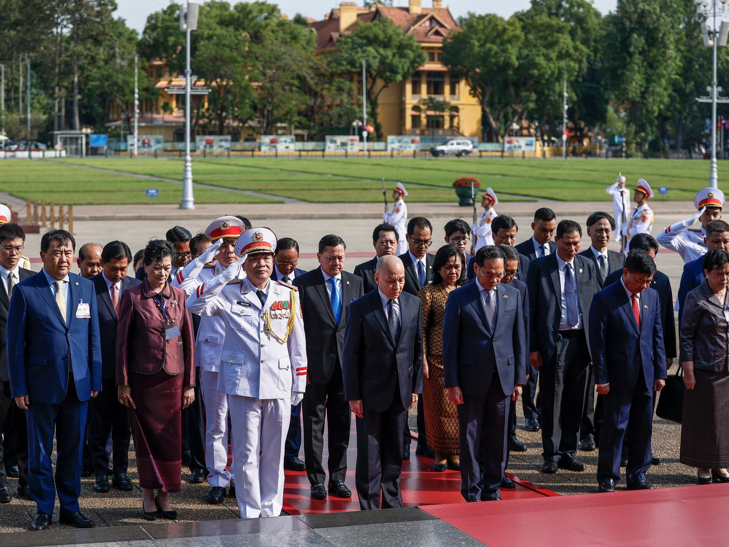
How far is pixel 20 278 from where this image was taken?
13926 millimetres

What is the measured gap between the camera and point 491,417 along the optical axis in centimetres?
1350

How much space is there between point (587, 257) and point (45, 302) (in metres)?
5.85

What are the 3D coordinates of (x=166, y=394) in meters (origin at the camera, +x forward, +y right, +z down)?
(12.75, -1.32, 0.80)

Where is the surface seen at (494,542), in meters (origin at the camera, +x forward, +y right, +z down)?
(10.94, 0.74, 1.54)

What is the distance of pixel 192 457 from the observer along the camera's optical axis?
49.0 ft

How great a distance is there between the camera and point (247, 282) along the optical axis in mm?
12299

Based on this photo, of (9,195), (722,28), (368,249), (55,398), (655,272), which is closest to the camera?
(55,398)

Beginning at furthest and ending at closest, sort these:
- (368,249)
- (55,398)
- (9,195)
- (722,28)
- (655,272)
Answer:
(9,195)
(722,28)
(368,249)
(655,272)
(55,398)

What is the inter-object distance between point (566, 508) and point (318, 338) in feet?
9.10

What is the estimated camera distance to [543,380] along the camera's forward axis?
16.0 meters

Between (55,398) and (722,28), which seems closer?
(55,398)

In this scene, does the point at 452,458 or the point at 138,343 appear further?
the point at 452,458

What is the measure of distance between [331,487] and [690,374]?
2887 millimetres

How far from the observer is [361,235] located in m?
52.9

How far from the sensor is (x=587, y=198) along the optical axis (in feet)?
260

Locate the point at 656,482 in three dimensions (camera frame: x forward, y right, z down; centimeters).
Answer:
(1474, 224, 160)

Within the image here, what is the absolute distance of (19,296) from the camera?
12.3 m

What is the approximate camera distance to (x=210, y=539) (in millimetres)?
10970

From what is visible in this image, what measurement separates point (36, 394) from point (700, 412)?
524 cm

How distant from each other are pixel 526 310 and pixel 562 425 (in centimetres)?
171

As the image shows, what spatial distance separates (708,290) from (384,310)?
9.76 feet

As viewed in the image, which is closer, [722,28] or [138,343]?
[138,343]
